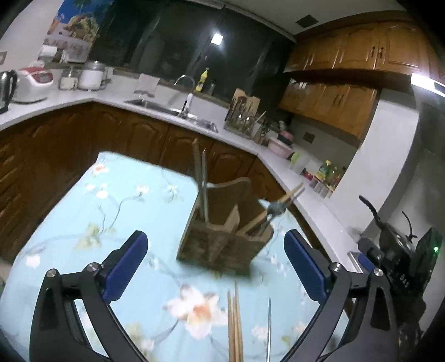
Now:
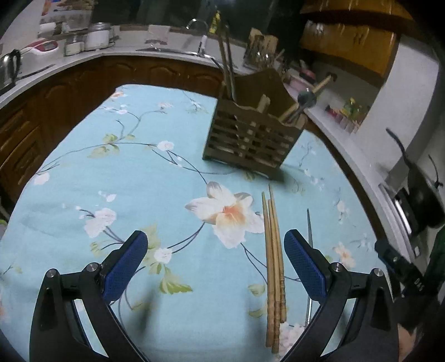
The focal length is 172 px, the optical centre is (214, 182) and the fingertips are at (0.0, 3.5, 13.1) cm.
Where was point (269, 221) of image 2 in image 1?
[232, 314]
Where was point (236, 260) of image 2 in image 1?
[203, 349]
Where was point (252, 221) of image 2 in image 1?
[218, 317]
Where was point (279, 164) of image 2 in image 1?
[245, 264]
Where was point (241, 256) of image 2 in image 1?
[207, 345]
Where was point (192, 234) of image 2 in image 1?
[168, 329]
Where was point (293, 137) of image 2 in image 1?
[258, 247]
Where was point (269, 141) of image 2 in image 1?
[236, 251]
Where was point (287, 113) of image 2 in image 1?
[255, 221]
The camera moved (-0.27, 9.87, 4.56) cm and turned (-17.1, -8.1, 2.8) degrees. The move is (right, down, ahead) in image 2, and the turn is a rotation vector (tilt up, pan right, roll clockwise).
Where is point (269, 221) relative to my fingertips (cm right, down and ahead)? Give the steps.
Match in image 1: (232, 314)
Lens distortion: too large to triangulate
Depth by eye ~ 24.7 cm
Right of the camera ~ 8.4 cm
Down from the camera ~ 5.9 cm
From the fingertips = (right, down, depth) - fingertips = (8.4, 5.9, 24.7) - (0.0, 3.5, 13.1) = (8.4, 2.4, 11.6) cm
Between the fingers? no
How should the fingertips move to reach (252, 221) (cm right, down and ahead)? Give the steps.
Match in image 1: (218, 317)
Lens distortion: too large to triangulate
Depth by eye ~ 23.9 cm
Right of the camera ~ 5.6 cm
Down from the camera ~ 5.6 cm
From the fingertips = (right, down, depth) - fingertips = (5.6, 5.6, 23.9) - (0.0, 3.5, 13.1) = (5.6, 2.1, 10.8) cm
Between the fingers? no
